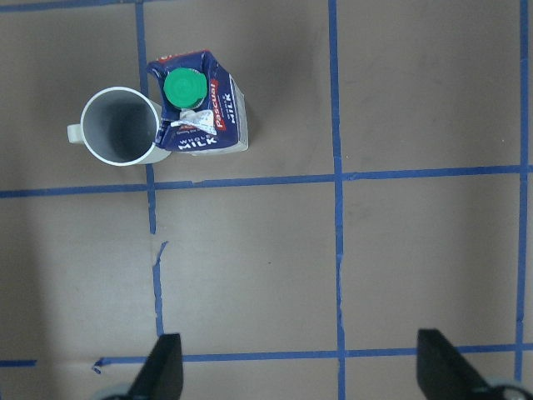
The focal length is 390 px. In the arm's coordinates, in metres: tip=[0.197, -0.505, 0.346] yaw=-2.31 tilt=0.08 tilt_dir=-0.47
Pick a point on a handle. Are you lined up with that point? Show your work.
Handle: at (72, 129)
Going straight down, the gripper lands at: (284, 235)
Error right in the image ≈ -0.224 m
Error up in the image ≈ 0.129 m
Image right, in the arm's axes = (cos(yaw), sin(yaw)) = (cos(-2.31), sin(-2.31)) = (-0.674, -0.739)
Image up, in the arm's axes = (-sin(yaw), cos(yaw)) = (0.739, -0.674)
Move = error right × image right + error up × image up = -0.224 × (-0.674, -0.739) + 0.129 × (0.739, -0.674) = (0.246, 0.079) m
Target = tip + move = (0.197, -0.505) + (0.246, 0.079) = (0.443, -0.426) m
Distance to move = √(0.246² + 0.079²) = 0.258 m
Lined up (within 0.02 m)? 0.258 ≥ 0.02, so no
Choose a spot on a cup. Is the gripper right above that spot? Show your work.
Cup: at (117, 128)
Going straight down, the gripper lands at: (284, 235)
Error right in the image ≈ -0.204 m
Error up in the image ≈ 0.139 m
Image right, in the arm's axes = (cos(yaw), sin(yaw)) = (cos(-2.31), sin(-2.31)) = (-0.674, -0.739)
Image up, in the arm's axes = (-sin(yaw), cos(yaw)) = (0.739, -0.674)
Move = error right × image right + error up × image up = -0.204 × (-0.674, -0.739) + 0.139 × (0.739, -0.674) = (0.240, 0.057) m
Target = tip + move = (0.197, -0.505) + (0.240, 0.057) = (0.437, -0.448) m
Distance to move = √(0.240² + 0.057²) = 0.247 m
Lined up (within 0.02 m)? 0.247 ≥ 0.02, so no
